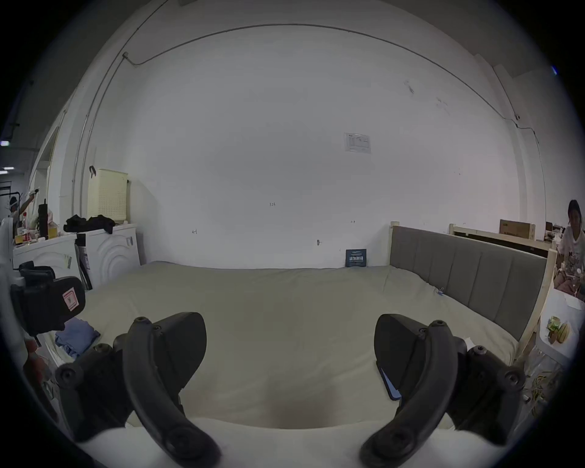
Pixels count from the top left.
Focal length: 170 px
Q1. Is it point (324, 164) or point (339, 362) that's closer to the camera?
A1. Point (339, 362).

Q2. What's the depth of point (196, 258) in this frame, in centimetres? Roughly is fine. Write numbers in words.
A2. One hundred twenty-six centimetres.

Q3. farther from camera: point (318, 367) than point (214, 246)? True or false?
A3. False.

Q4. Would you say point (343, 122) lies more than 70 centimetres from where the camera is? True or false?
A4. True.

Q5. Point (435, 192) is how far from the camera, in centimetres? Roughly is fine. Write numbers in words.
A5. One hundred twenty-six centimetres.

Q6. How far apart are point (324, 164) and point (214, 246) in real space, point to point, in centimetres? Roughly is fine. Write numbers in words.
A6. One hundred five centimetres.

